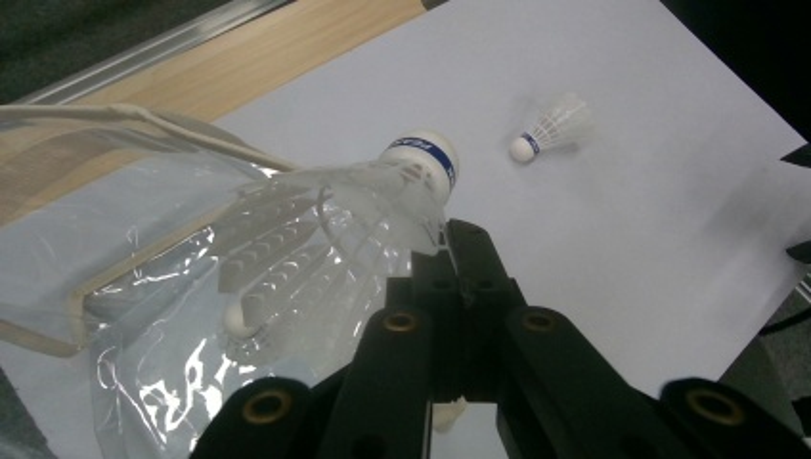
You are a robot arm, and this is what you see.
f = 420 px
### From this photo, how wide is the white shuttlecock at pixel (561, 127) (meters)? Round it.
Roughly 0.04 meters.

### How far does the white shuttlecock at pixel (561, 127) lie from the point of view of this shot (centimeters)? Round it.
Roughly 42 centimeters.

